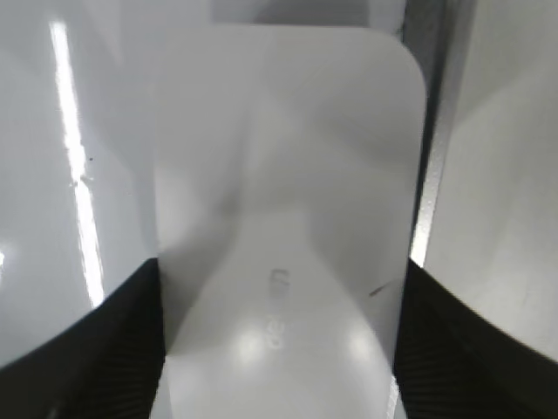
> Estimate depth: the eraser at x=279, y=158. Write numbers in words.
Nine centimetres
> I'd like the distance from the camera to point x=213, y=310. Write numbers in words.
Ten centimetres
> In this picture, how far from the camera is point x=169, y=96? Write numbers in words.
Nine centimetres
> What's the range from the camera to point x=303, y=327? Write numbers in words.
Ten centimetres
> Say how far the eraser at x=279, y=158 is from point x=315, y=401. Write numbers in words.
Six centimetres
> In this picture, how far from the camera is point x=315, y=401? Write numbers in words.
Eleven centimetres
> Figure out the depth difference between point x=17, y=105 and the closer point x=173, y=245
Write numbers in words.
Four centimetres
